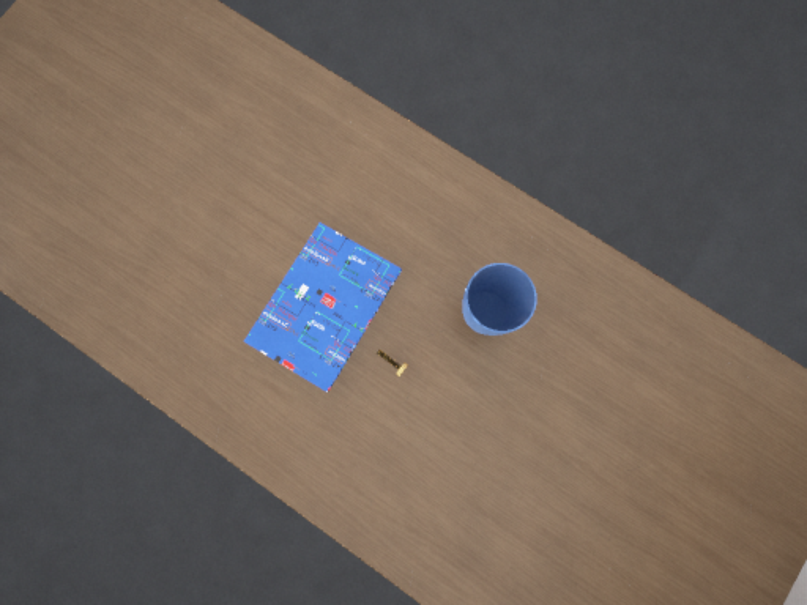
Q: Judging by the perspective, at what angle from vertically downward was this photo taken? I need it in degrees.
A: About 9°.
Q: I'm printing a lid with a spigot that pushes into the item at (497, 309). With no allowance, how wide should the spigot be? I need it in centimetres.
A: About 7.4 centimeters.
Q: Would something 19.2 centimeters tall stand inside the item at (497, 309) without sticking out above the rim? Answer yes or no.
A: No.
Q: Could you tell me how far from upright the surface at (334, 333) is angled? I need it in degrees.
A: About 90°.
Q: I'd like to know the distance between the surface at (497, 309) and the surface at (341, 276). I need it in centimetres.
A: About 21.2 centimeters.
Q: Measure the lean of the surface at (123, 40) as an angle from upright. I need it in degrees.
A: About 90°.
